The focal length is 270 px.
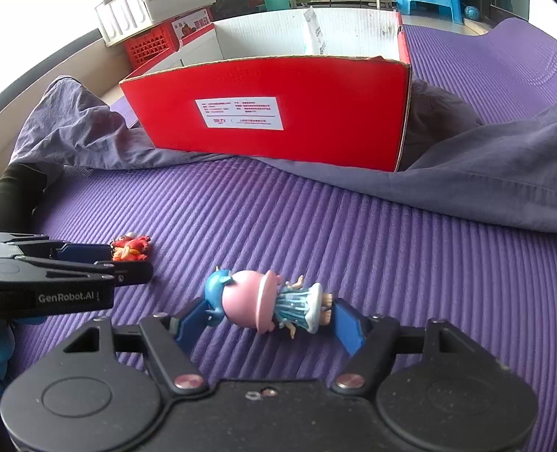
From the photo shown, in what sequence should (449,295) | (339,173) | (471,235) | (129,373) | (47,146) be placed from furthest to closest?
1. (47,146)
2. (339,173)
3. (471,235)
4. (449,295)
5. (129,373)

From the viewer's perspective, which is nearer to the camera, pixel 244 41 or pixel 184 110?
pixel 184 110

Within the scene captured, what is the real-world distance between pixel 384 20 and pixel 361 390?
1.289ft

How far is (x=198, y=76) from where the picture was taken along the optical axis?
204 millimetres

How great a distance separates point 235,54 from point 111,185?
0.928ft

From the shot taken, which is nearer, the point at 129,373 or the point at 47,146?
the point at 129,373

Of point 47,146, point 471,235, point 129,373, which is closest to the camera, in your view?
point 129,373

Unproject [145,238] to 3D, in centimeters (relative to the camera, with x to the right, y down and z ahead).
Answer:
(-12.1, 1.0, 22.8)

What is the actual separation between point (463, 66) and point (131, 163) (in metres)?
0.643

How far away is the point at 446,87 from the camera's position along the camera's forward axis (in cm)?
34.2

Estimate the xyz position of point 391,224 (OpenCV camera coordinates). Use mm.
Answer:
(89, -2, 203)

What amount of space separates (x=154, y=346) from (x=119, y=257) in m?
0.165

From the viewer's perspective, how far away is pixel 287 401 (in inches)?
1.94

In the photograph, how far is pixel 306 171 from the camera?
0.810ft

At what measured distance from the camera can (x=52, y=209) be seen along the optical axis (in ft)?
1.069

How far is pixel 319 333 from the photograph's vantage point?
0.161 m

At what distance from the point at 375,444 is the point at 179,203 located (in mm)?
261

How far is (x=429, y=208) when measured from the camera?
197mm

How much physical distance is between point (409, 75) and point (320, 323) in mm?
167

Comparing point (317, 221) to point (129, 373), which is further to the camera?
point (317, 221)

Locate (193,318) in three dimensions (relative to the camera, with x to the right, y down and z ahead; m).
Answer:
(-0.038, 0.042, 0.114)

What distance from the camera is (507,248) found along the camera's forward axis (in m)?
0.165

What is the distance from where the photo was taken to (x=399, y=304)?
16.2 cm
